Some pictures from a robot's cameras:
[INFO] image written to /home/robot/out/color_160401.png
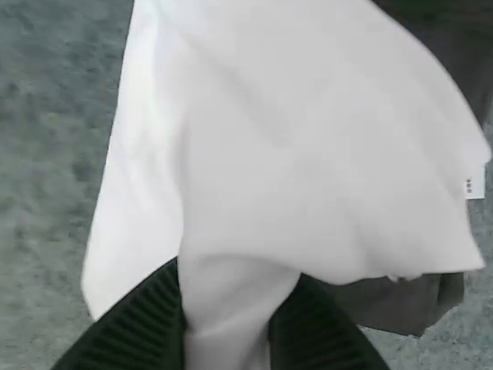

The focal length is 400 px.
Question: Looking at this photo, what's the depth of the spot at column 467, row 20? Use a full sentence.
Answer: Along the camera's viewing axis, the spot at column 467, row 20 is 148 mm out.

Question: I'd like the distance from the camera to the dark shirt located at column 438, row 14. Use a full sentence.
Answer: The distance between the camera and the dark shirt located at column 438, row 14 comes out to 147 mm.

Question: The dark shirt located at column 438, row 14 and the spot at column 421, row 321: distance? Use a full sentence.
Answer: The 3D distance between the dark shirt located at column 438, row 14 and the spot at column 421, row 321 comes to 125 mm.

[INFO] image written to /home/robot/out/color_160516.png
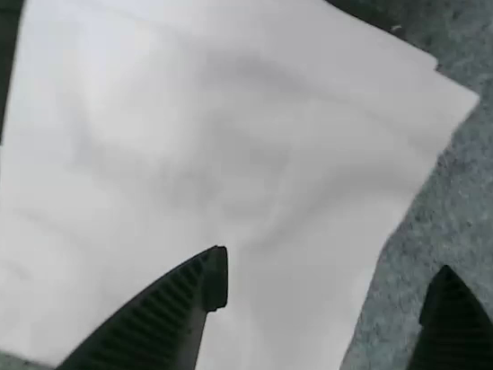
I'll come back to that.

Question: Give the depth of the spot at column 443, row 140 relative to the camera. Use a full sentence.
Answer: The estimated depth of the spot at column 443, row 140 from the camera is 198 mm.

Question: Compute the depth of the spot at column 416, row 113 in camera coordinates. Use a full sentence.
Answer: From where the picture was taken, the spot at column 416, row 113 is about 194 mm away.

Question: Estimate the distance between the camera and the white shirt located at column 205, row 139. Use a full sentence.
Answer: Relative to the camera, the white shirt located at column 205, row 139 sits at a depth of 190 mm.

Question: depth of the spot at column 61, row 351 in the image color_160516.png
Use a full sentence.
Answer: The distance between the lens and the spot at column 61, row 351 in the image color_160516.png is 212 mm.

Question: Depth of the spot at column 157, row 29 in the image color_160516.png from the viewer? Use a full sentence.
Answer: In camera coordinates, the spot at column 157, row 29 in the image color_160516.png has a depth of 180 mm.

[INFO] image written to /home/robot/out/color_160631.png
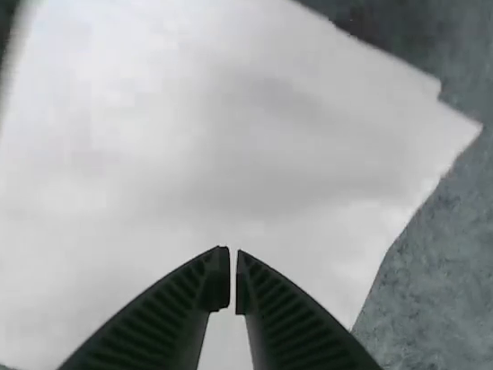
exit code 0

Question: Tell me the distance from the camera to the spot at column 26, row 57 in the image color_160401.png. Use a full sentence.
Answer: Relative to the camera, the spot at column 26, row 57 in the image color_160401.png sits at a depth of 203 mm.

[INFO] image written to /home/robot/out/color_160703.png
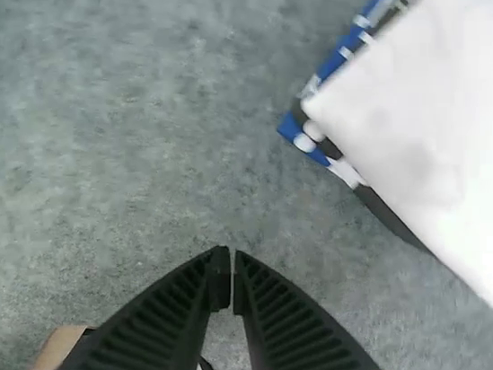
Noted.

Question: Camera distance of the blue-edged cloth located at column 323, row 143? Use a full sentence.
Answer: From the lens, the blue-edged cloth located at column 323, row 143 is about 208 mm away.

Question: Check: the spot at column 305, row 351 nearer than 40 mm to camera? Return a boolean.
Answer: False

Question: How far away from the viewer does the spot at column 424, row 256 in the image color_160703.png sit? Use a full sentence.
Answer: The spot at column 424, row 256 in the image color_160703.png lies at roughly 258 mm from the camera.

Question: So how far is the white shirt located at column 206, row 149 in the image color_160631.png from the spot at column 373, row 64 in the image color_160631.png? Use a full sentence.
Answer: The white shirt located at column 206, row 149 in the image color_160631.png and the spot at column 373, row 64 in the image color_160631.png sit about 84 mm from each other.

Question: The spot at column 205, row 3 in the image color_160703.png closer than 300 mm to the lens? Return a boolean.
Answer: True

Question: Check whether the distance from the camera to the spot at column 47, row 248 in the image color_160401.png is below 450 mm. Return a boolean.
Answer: True

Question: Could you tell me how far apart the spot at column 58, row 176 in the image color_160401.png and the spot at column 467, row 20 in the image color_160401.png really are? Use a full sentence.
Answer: The segment joining the spot at column 58, row 176 in the image color_160401.png and the spot at column 467, row 20 in the image color_160401.png has a length of 201 mm.

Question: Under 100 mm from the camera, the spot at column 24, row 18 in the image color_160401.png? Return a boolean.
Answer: False

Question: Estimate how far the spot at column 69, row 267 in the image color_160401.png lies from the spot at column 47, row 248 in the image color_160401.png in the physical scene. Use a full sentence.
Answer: The 3D distance between the spot at column 47, row 248 in the image color_160401.png and the spot at column 69, row 267 in the image color_160401.png comes to 16 mm.

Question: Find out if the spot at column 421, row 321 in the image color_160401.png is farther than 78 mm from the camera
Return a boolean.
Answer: True

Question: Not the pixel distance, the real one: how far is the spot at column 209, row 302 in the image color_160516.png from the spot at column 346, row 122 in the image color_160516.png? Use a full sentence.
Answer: A straight line from the spot at column 209, row 302 in the image color_160516.png to the spot at column 346, row 122 in the image color_160516.png would be 116 mm long.

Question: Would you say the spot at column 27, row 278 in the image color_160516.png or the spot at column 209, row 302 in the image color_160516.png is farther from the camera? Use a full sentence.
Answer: Of the pair the spot at column 27, row 278 in the image color_160516.png and the spot at column 209, row 302 in the image color_160516.png, the one farther out is the spot at column 27, row 278 in the image color_160516.png.

